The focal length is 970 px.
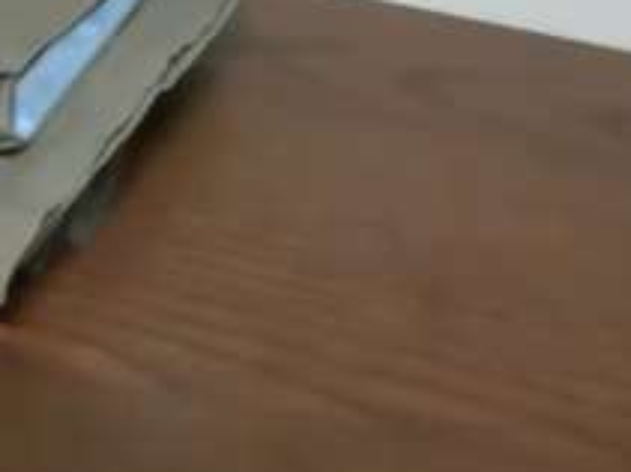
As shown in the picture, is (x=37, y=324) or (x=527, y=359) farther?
(x=527, y=359)

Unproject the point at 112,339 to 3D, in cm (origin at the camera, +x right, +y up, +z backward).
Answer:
(-6.8, -3.4, -33.3)

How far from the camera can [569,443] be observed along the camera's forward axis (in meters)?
0.336

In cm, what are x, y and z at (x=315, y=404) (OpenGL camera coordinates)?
(0.0, -5.5, -32.7)

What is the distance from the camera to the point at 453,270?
398 mm

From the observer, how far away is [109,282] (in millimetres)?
355

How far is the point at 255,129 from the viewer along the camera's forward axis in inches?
17.88

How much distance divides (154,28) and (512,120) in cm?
20.9

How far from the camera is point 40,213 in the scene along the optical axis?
1.023 ft

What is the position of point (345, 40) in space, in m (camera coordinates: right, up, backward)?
(0.017, 0.112, -0.545)

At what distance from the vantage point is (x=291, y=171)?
433 millimetres

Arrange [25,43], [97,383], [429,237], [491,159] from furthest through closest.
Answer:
[491,159] > [429,237] > [25,43] > [97,383]

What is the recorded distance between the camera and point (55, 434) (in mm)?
299

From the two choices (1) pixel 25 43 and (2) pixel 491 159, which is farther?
(2) pixel 491 159

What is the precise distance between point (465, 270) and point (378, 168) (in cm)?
7.4

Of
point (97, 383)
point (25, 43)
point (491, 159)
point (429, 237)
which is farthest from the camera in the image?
point (491, 159)

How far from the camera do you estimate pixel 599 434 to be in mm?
342

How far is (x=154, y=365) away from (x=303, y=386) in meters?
0.050

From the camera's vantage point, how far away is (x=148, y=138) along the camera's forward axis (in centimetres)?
43.1

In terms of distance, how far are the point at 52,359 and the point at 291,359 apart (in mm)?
79

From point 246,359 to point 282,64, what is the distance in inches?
8.55

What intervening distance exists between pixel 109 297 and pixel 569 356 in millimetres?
172

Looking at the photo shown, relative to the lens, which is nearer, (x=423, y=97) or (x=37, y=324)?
(x=37, y=324)
